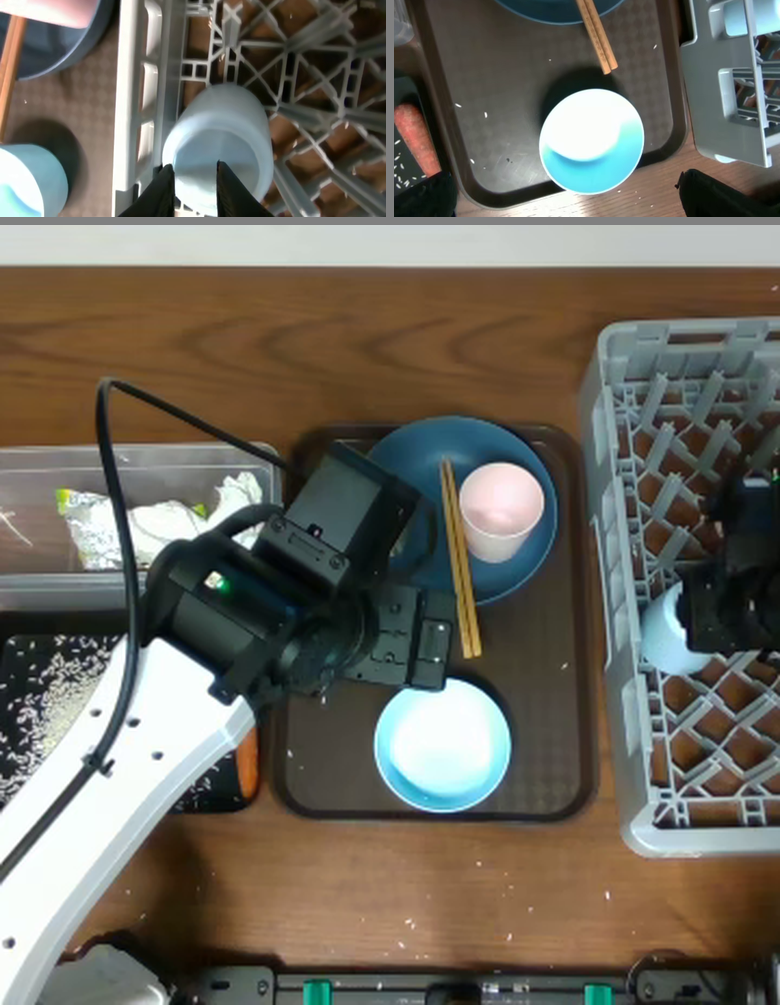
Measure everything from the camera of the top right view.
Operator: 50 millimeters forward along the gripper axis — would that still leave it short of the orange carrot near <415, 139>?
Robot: Yes.
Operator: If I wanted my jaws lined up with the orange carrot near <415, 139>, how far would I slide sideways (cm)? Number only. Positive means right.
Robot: -15.7
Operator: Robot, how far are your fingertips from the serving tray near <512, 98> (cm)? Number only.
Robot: 20.6
